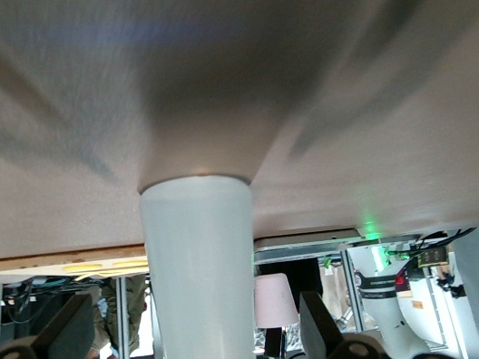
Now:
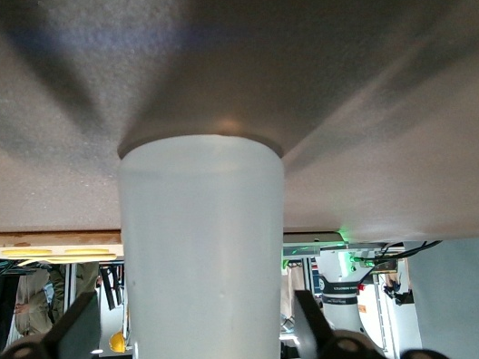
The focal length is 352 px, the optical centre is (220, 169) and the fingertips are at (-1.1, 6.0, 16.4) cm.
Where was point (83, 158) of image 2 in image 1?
[116, 197]
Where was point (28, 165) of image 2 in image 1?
[81, 204]
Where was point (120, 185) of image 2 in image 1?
[141, 214]
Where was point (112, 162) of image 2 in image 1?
[135, 198]
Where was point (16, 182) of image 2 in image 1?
[73, 215]
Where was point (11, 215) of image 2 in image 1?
[69, 238]
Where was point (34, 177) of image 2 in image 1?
[85, 211]
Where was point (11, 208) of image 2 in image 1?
[70, 233]
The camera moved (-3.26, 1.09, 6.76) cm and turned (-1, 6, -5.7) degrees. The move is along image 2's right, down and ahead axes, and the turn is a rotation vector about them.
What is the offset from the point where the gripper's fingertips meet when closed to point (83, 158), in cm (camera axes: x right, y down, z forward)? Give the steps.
Same point in image 1: (116, 197)
Lens distortion: small
Without the rotation = (116, 197) rotated by (1, -6, 5.7) degrees = (73, 179)
Disparity in y = 179 − 158 = 21 px
Pixels from centre = 179 − 169 = 10 px
Depth = (focal length × move down − pixels from centre × move ahead) ÷ disparity = (352 × 1.09 − 10 × 6.76) ÷ 21 = (383.68 − 67.6) ÷ 21 = 316.08 ÷ 21 = 15.1 cm
Right of the camera = (x − centre x) × depth ÷ focal length = (83 − 220) × 15.1 ÷ 352 = -5.9 cm
Down from the camera = (y − centre y) × depth ÷ focal length = (158 − 169) × 15.1 ÷ 352 = -0.5 cm
Offset = (right, down, depth) − fingertips = (-5.9, -0.5, 15.1) − (-1.1, 6.0, 16.4) = (-4.8, -6.5, -1.3) cm
Is that point where the fingertips would close? no
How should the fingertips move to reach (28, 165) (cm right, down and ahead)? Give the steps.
Same point in image 1: (81, 204)
Lens distortion: small
Without the rotation = (81, 204) rotated by (1, -6, 5.7) degrees = (34, 183)
Disparity in y = 183 − 165 = 18 px
Pixels from centre = 183 − 169 = 14 px
Depth = (focal length × move down − pixels from centre × move ahead) ÷ disparity = (352 × 1.09 − 14 × 6.76) ÷ 18 = (383.68 − 94.64) ÷ 18 = 289.04 ÷ 18 = 16.1 cm
Right of the camera = (x − centre x) × depth ÷ focal length = (28 − 220) × 16.1 ÷ 352 = -8.8 cm
Down from the camera = (y − centre y) × depth ÷ focal length = (165 − 169) × 16.1 ÷ 352 = -0.2 cm
Offset = (right, down, depth) − fingertips = (-8.8, -0.2, 16.1) − (-1.1, 6.0, 16.4) = (-7.7, -6.2, -0.3) cm
Is that point where the fingertips would close? no
